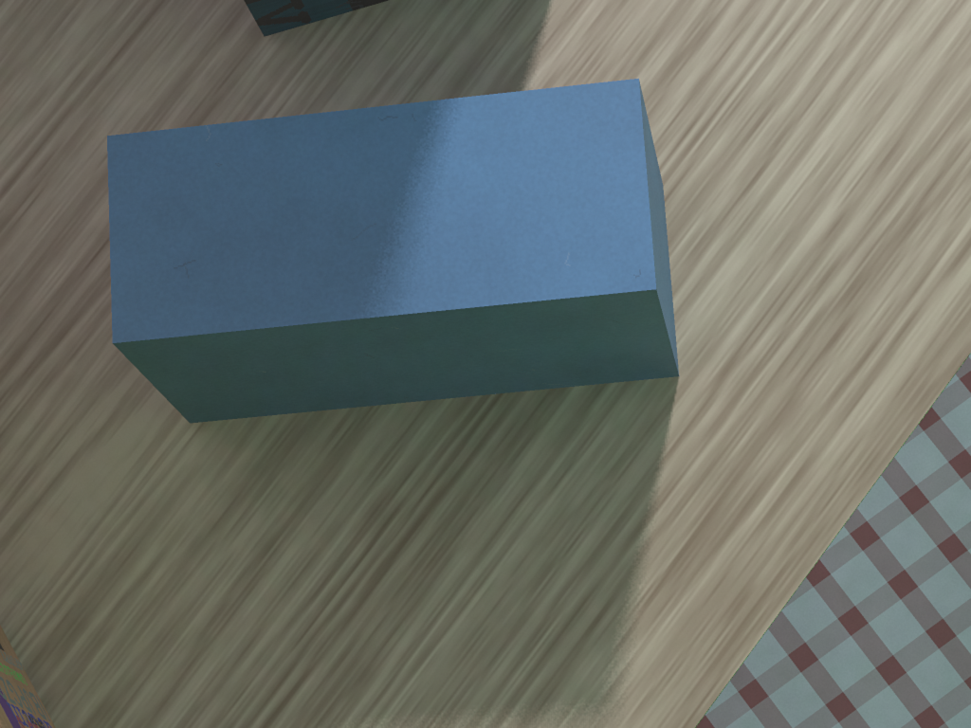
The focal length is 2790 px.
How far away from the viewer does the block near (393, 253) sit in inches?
18.5
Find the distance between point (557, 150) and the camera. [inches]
18.6
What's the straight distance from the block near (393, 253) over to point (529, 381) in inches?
2.1
